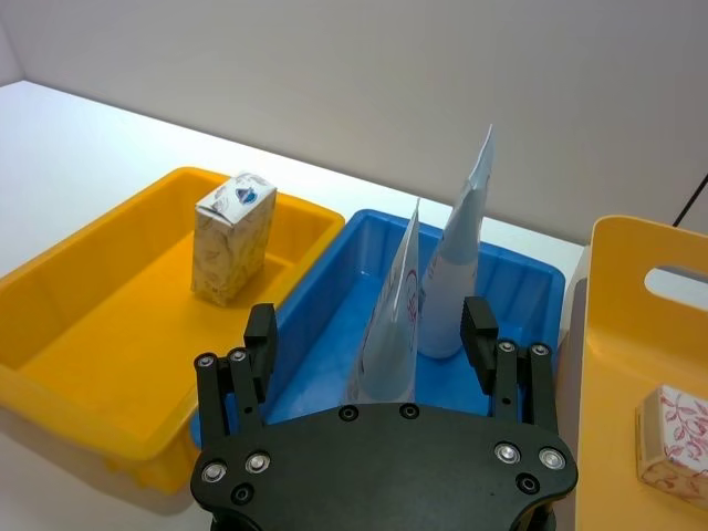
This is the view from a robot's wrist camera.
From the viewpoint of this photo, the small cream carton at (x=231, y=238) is 31 cm away.
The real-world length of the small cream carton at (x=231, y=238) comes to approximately 11 cm.
